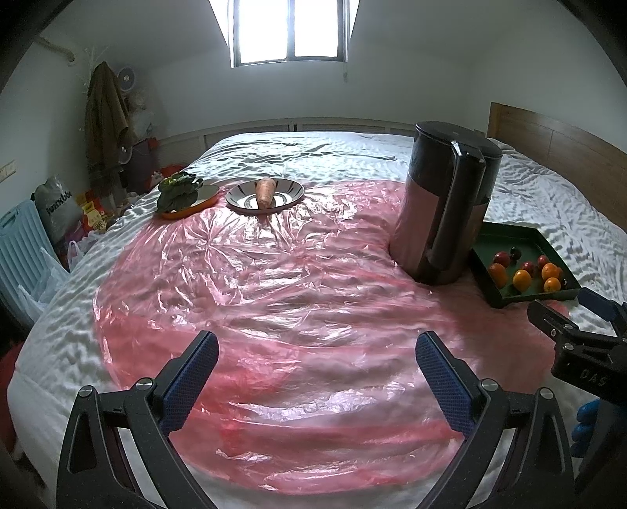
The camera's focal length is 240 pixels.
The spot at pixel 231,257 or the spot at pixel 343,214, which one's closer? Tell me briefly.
Closer: the spot at pixel 231,257

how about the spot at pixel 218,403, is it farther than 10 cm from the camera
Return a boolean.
true

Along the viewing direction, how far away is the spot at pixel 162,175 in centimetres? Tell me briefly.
Around 161.0 cm.

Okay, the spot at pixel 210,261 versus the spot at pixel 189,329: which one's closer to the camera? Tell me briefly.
Closer: the spot at pixel 189,329

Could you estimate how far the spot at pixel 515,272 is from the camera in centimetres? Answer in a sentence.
The depth is 32.1 cm.

